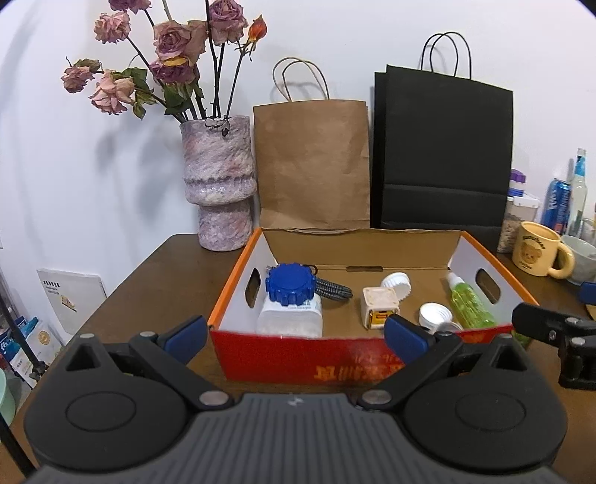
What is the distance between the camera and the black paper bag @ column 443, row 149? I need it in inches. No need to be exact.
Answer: 16 in.
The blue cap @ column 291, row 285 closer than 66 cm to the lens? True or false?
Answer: True.
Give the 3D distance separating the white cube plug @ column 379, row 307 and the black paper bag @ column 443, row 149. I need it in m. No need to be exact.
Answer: 0.29 m.
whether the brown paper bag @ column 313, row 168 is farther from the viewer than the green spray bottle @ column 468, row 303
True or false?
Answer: True.
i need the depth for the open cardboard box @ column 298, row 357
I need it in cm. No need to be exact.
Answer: 22 cm.
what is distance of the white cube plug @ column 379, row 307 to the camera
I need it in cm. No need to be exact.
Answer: 29 cm.
